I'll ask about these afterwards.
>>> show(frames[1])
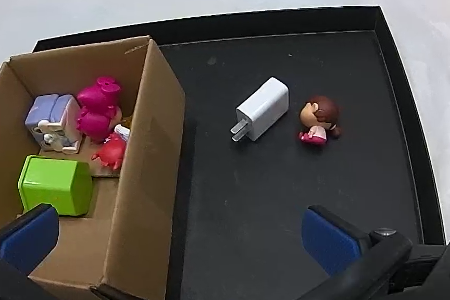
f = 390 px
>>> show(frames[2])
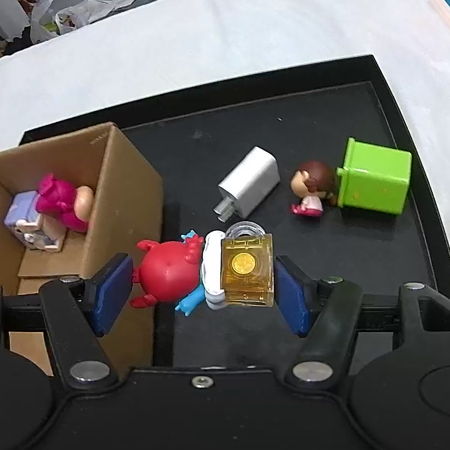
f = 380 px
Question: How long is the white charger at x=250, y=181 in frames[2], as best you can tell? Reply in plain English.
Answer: The estimated length of the white charger at x=250, y=181 in frames[2] is 6 cm.

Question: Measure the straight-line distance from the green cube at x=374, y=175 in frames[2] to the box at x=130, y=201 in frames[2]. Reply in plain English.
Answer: The real-world distance between the green cube at x=374, y=175 in frames[2] and the box at x=130, y=201 in frames[2] is approximately 17 cm.

